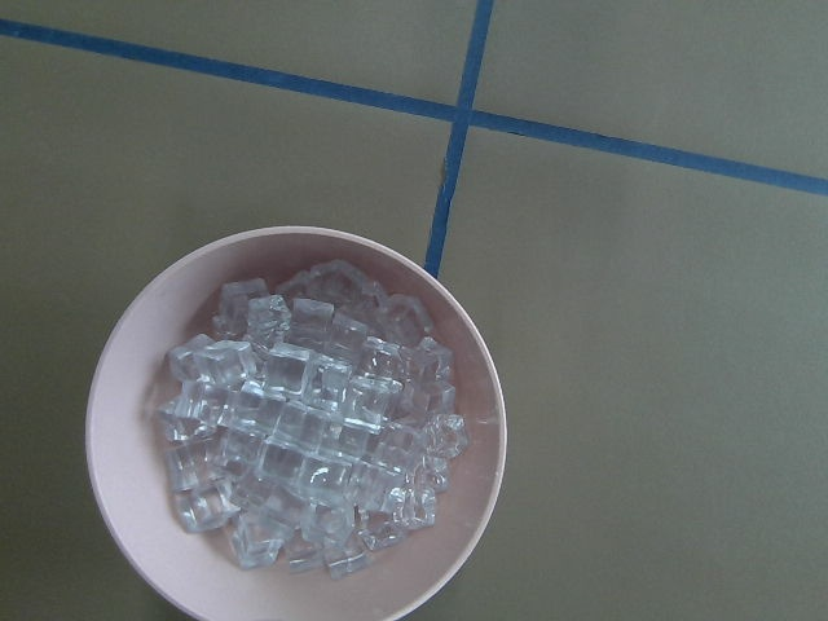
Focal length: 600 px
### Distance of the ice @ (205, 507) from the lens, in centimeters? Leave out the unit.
33.4

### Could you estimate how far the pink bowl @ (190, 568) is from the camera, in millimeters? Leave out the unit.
313

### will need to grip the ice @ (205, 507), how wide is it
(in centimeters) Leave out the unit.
2.8

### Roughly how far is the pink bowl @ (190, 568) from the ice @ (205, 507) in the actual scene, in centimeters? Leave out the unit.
3.3

